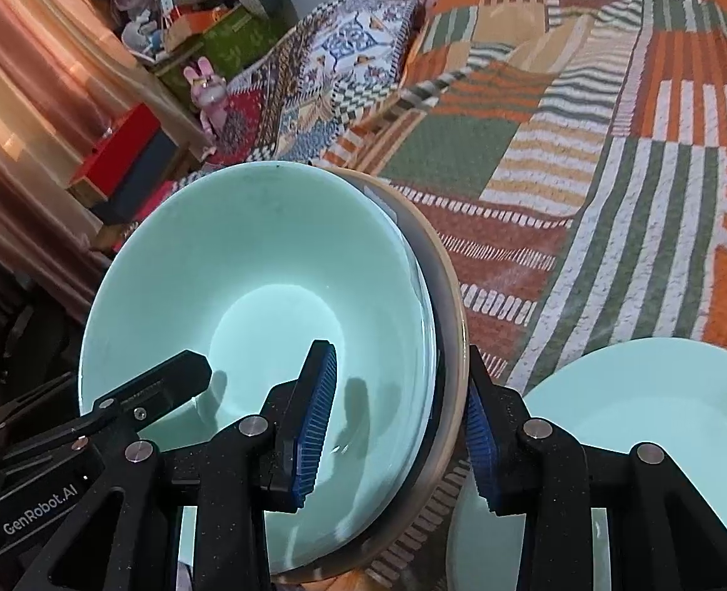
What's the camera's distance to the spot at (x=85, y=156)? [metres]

1.147 metres.

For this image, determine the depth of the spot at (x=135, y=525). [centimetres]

5.1 centimetres.

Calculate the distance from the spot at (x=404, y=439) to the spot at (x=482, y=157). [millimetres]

285 millimetres.

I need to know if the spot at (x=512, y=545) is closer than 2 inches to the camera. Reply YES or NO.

NO.

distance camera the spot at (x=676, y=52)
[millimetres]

267 millimetres.

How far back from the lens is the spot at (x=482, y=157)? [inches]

12.2 inches.

